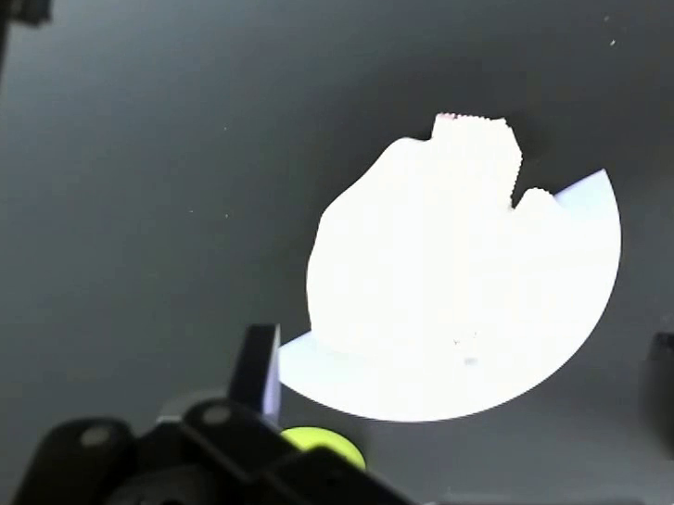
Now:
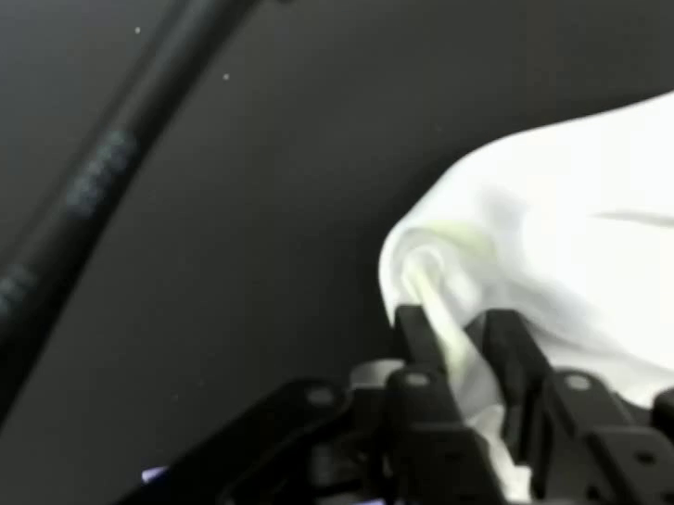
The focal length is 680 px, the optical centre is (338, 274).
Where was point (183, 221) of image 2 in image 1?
[233, 265]
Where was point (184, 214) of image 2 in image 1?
[232, 263]
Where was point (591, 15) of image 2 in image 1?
[345, 149]
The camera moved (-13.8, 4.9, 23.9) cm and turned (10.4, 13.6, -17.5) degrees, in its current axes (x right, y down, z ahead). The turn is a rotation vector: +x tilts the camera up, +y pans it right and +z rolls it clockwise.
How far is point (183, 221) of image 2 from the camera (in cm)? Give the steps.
Match in image 1: (233, 265)
Lens distortion: small
Corrected for the turn = (233, 265) rotated by (-10.4, -13.6, 17.5) degrees = (47, 332)
Disparity in x = 47 - 183 = -136 px
Pixels from centre = 47 - 338 = -291 px
Depth = (focal length * move right - pixels from centre * move ahead) / disparity = (680 * (-13.8) - (-291) * 23.9) / (-136) = (-9384 - (-6954.9)) / (-136) = -2429.1 / (-136) = 17.9 cm
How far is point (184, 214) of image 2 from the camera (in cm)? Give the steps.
Match in image 1: (232, 263)
Lens distortion: small
Corrected for the turn = (232, 263) rotated by (-10.4, -13.6, 17.5) degrees = (47, 329)
Disparity in x = 47 - 184 = -137 px
Pixels from centre = 47 - 338 = -291 px
Depth = (focal length * move right - pixels from centre * move ahead) / disparity = (680 * (-13.8) - (-291) * 23.9) / (-137) = (-9384 - (-6954.9)) / (-137) = -2429.1 / (-137) = 17.7 cm
